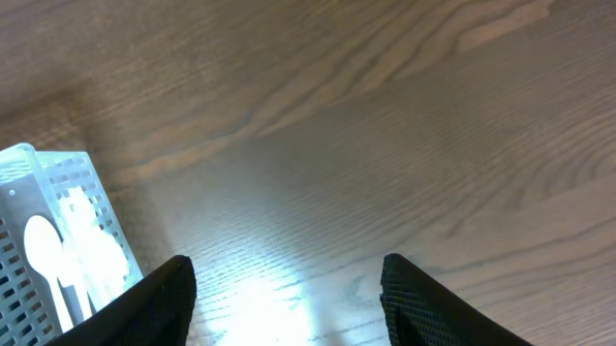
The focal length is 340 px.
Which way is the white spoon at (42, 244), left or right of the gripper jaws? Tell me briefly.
From what I can see, left.
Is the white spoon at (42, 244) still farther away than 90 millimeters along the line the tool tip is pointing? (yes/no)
yes
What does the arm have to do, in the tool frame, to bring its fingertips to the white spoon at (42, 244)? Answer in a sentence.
Shift 253 millimeters to the left, 156 millimeters down and 206 millimeters forward.
